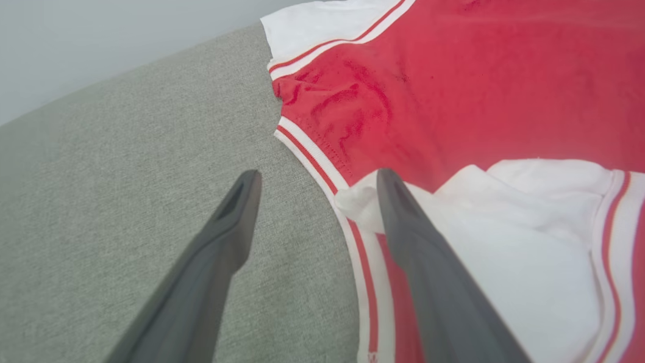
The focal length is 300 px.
1. I need to know: is the spot at pixel <179, 198> over 4 inches from the camera? True or false?
true
2. Nearer to camera: the spot at pixel <267, 151>, or the spot at pixel <554, 270>?
the spot at pixel <554, 270>
3. How far away from the viewer does the spot at pixel <322, 312> sit?
approx. 6.0 inches
4. Is the spot at pixel <519, 14> or is the spot at pixel <374, 260> the farther one from the camera?
the spot at pixel <519, 14>
5. Check whether the distance from the camera to the spot at pixel <316, 337> exceeds 2.7 inches. True or false?
true
6. Determine the distance from the spot at pixel <374, 260> to the spot at pixel <554, 270>.
approx. 3.1 inches
